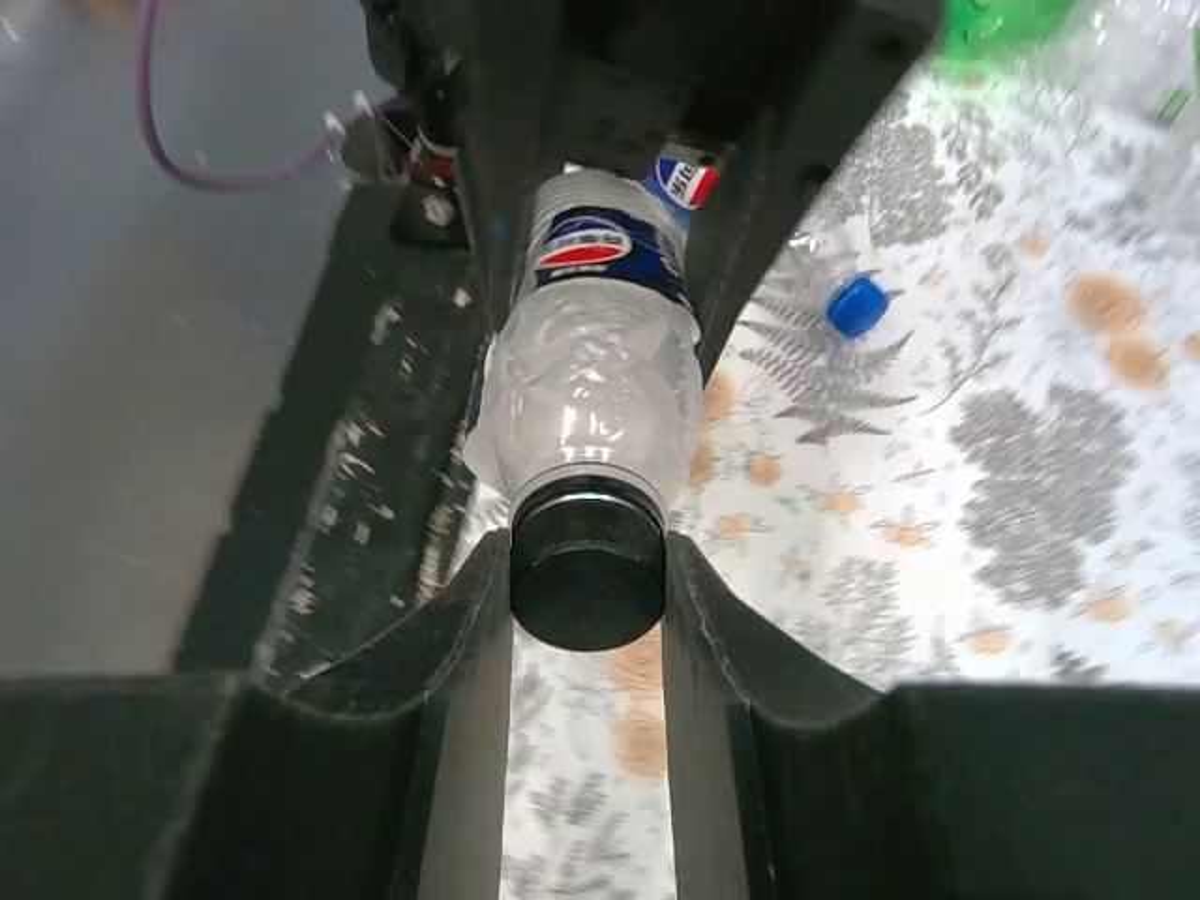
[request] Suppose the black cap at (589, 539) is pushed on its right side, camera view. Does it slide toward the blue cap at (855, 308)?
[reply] No
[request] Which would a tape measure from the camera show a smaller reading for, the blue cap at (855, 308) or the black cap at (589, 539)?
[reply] The black cap
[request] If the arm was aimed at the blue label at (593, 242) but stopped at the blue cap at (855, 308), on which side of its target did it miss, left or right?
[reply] Right
